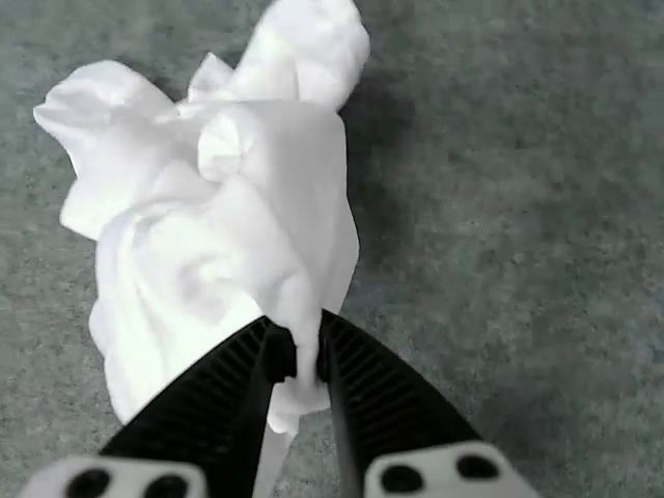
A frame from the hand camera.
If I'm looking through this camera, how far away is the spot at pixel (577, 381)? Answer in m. 0.277 m
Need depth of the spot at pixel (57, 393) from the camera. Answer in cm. 29.0 cm
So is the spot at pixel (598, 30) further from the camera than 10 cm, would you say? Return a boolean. true
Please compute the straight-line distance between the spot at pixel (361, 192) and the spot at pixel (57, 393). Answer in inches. 8.7 in
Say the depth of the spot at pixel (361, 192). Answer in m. 0.271 m
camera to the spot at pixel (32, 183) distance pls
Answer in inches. 11.0 in
